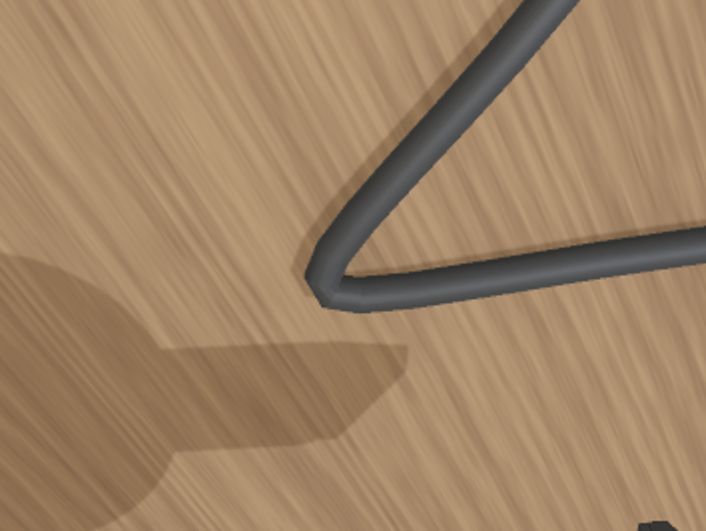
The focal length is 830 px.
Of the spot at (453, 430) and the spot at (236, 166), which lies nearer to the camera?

the spot at (236, 166)

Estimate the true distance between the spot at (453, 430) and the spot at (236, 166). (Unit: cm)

7.4 cm

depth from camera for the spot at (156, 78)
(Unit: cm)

13.2 cm

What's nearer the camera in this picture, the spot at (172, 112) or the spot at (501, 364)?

the spot at (172, 112)

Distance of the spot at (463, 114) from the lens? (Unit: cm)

13.4 cm

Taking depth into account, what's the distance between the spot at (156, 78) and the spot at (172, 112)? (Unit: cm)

0.6 cm

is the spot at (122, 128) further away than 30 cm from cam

no

